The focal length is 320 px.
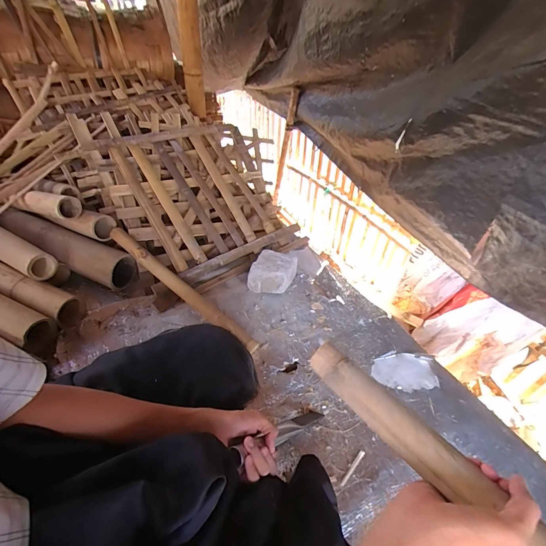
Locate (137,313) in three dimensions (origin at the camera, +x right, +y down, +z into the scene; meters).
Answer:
(-0.357, 0.107, 0.834)

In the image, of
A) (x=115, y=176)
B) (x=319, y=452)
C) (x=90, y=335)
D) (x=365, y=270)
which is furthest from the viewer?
(x=365, y=270)

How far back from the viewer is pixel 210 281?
0.943 metres

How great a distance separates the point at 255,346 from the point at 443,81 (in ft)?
3.540

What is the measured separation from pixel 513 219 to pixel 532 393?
77.8 cm

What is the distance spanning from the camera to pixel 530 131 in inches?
33.68

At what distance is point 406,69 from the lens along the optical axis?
1.228 m

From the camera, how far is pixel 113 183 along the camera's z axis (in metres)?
1.004

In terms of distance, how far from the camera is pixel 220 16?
1.786 meters

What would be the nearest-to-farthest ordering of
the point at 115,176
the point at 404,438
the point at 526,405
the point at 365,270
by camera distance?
the point at 404,438
the point at 115,176
the point at 526,405
the point at 365,270

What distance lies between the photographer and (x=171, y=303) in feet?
2.830

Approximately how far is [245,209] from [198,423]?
0.805 metres

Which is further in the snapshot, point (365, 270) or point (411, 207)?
point (365, 270)

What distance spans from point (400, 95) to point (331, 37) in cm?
44.7

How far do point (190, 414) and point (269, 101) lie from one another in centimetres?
233.5

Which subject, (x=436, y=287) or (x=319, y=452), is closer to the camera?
(x=319, y=452)

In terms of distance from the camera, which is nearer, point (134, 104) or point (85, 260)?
point (85, 260)

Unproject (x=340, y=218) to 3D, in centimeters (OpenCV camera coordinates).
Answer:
(42.3, -34.3, 199.1)

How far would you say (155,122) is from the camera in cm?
113.8

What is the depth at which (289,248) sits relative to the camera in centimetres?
110.7

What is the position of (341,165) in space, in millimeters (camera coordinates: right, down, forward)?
(383, -597, 1763)

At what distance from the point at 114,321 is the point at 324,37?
4.904 ft

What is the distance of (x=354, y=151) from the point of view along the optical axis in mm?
1493
